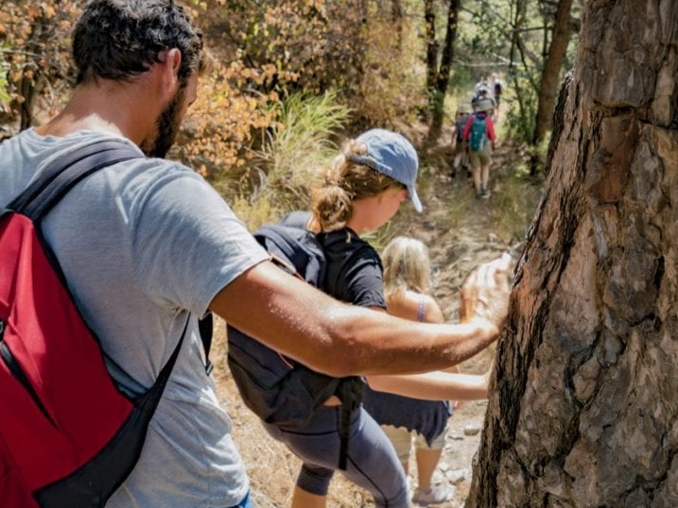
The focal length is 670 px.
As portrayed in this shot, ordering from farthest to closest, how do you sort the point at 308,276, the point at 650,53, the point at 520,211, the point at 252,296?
the point at 520,211 > the point at 308,276 > the point at 252,296 > the point at 650,53

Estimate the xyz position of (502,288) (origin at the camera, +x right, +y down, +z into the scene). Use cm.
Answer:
(32, 7, 128)

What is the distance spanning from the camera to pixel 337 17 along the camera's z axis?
879cm

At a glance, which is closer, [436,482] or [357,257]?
[357,257]

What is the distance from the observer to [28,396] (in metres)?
1.10

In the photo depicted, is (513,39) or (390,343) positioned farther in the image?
(513,39)

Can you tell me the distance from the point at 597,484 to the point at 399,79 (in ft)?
29.2

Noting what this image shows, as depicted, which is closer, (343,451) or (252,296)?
(252,296)

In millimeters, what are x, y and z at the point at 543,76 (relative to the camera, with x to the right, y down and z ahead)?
(2526, -2205, 8155)

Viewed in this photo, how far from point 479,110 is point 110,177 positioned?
24.9 ft

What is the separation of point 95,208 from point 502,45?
33.2 ft

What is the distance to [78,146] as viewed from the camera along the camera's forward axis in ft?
3.86

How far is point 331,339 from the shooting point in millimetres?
1108

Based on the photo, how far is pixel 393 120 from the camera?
9.67 meters

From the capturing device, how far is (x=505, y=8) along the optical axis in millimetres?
11217

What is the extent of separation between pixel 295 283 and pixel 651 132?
22.7 inches

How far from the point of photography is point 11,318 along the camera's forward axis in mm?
1092

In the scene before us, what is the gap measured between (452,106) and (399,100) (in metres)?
2.50

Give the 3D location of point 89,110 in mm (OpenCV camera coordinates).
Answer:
(-454, -262, 1277)

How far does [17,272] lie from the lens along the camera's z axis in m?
1.11

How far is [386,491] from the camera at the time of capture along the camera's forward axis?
2280 mm

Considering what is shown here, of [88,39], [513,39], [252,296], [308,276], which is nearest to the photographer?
[252,296]

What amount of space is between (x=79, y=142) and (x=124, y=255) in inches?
8.9
